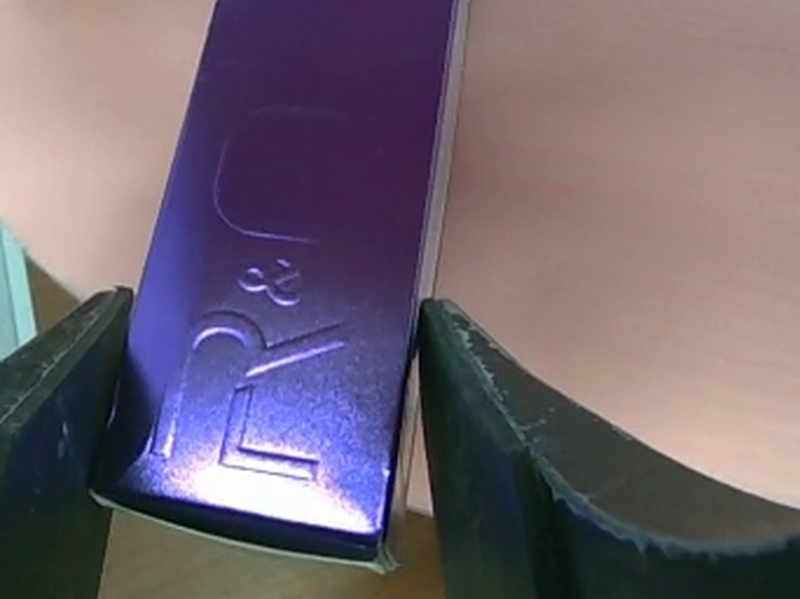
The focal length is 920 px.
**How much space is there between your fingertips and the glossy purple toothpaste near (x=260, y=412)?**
Around 26 mm, I'd say.

